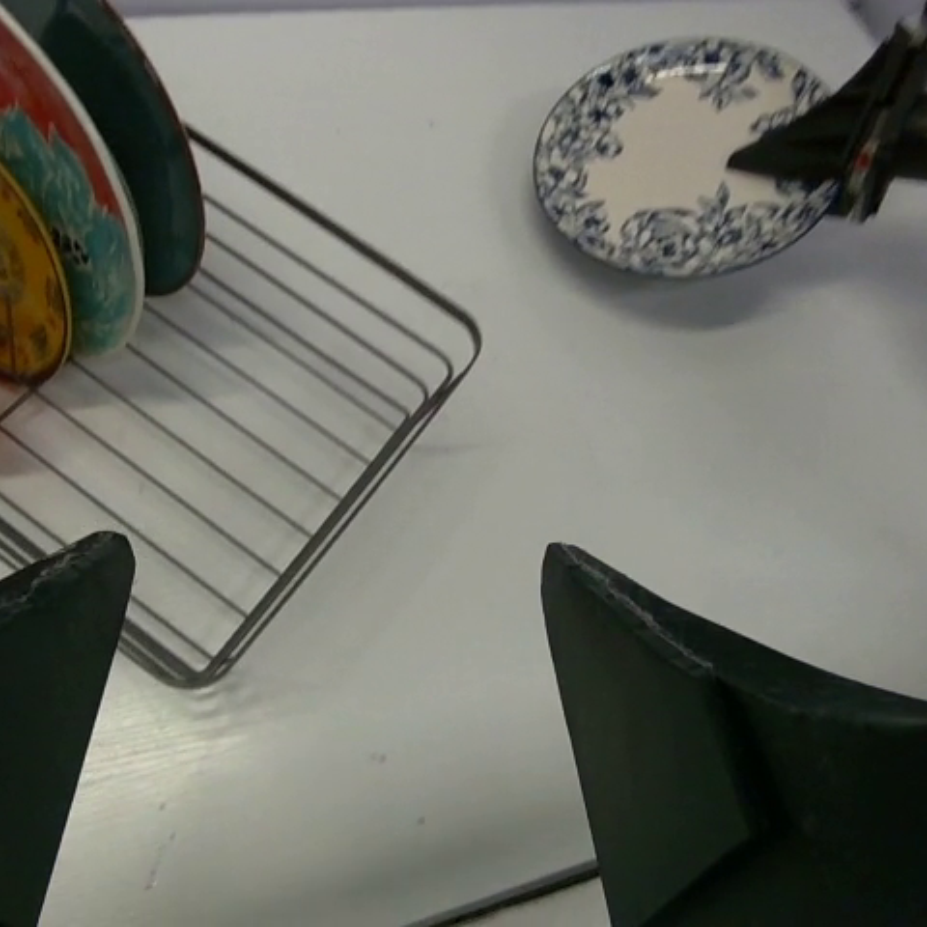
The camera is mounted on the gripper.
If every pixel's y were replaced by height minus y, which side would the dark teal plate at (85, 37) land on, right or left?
left
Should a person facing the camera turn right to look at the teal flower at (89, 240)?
yes
